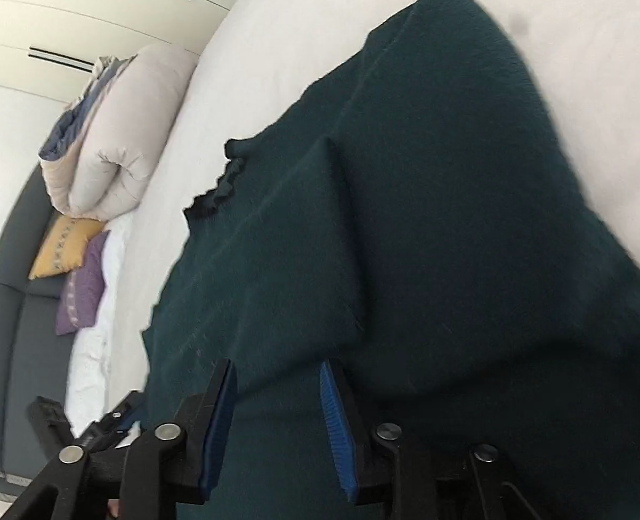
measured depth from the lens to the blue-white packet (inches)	can't see any blue-white packet
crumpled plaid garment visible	0
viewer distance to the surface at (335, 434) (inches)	3.3
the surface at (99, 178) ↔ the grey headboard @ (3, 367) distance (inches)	37.4
